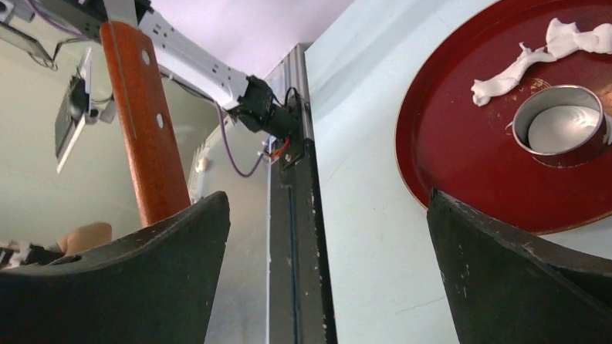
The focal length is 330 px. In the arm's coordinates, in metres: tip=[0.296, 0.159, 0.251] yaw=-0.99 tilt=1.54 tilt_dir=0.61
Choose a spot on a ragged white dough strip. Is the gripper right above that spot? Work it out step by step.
Ragged white dough strip: at (556, 43)
Spot straight below the gripper: (516, 299)
Error right in the image ≈ 0.126 m
Error up in the image ≈ 0.236 m
Image right, in the arm's axes = (cos(yaw), sin(yaw)) = (cos(-0.99), sin(-0.99)) = (0.549, -0.836)
Image up, in the arm's axes = (-sin(yaw), cos(yaw)) = (0.836, 0.549)
Move = error right × image right + error up × image up = 0.126 × (0.549, -0.836) + 0.236 × (0.836, 0.549) = (0.266, 0.024) m
Target = tip + move = (0.296, 0.159) + (0.266, 0.024) = (0.562, 0.183) m
Distance to move = √(0.266² + 0.024²) = 0.267 m
Lined up (within 0.02 m)? 0.267 ≥ 0.02, so no
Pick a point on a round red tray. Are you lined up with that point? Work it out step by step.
Round red tray: at (478, 182)
Spot straight below the gripper: (516, 299)
Error right in the image ≈ 0.001 m
Error up in the image ≈ 0.122 m
Image right, in the arm's axes = (cos(yaw), sin(yaw)) = (cos(-0.99), sin(-0.99)) = (0.549, -0.836)
Image up, in the arm's axes = (-sin(yaw), cos(yaw)) = (0.836, 0.549)
Move = error right × image right + error up × image up = 0.001 × (0.549, -0.836) + 0.122 × (0.836, 0.549) = (0.103, 0.066) m
Target = tip + move = (0.296, 0.159) + (0.103, 0.066) = (0.399, 0.225) m
Distance to move = √(0.103² + 0.066²) = 0.122 m
Lined up (within 0.02 m)? 0.122 ≥ 0.02, so no
